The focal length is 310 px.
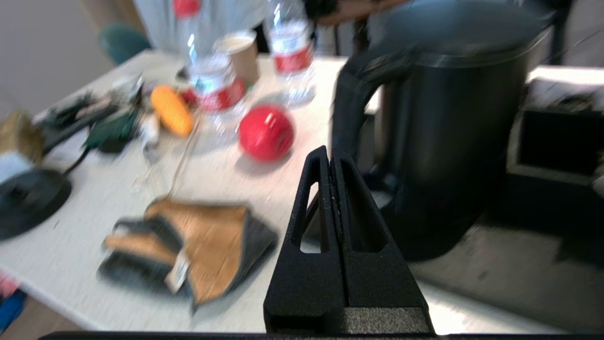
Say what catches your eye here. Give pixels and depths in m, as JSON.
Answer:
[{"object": "kettle", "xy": [453, 132], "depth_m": 0.264}, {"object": "glove", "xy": [197, 245], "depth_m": 0.320}]

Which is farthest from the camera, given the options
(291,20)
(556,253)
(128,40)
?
(128,40)

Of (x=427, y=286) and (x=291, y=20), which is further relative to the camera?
(x=291, y=20)

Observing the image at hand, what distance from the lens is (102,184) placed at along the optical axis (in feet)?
1.503

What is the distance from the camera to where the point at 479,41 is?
0.725 feet

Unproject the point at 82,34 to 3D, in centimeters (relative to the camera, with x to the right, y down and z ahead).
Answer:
(-110.6, -67.5, 152.1)

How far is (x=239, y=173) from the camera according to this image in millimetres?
440

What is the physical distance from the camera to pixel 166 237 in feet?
1.098

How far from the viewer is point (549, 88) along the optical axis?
1.051ft

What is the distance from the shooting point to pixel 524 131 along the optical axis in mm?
336

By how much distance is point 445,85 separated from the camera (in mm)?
238

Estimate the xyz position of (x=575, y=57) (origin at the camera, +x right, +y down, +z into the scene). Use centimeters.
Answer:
(113.0, -46.7, 128.6)

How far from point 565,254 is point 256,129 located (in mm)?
350

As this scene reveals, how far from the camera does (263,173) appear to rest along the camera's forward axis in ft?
1.415

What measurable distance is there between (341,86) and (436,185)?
0.145 m

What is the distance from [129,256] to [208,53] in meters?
0.283

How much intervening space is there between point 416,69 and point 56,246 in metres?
0.461

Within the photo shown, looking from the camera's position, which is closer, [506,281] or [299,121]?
[506,281]
